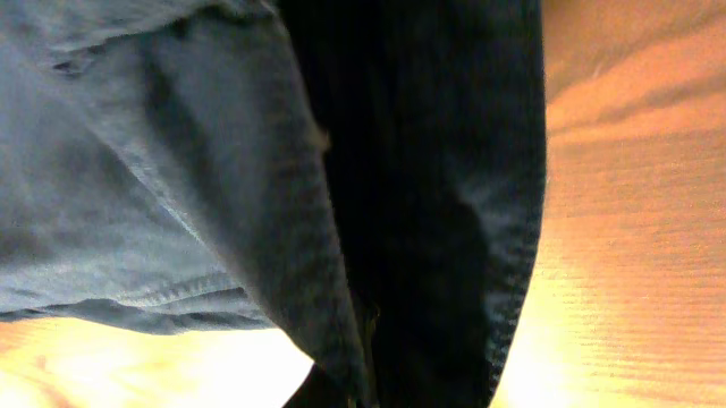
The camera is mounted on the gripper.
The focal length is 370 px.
Which one is farther, camera-wise: the point at (657, 333) or the point at (611, 197)?
The point at (657, 333)

Let me know the depth of the point at (705, 367).
19.3 centimetres

Camera distance of the point at (676, 217)?
15.7 centimetres

Depth to the point at (666, 227), please.
16.0 centimetres

Find the depth of the point at (722, 126).
13.6 centimetres

Where along the depth axis is the point at (187, 365), counting from the camera?
32.8 centimetres

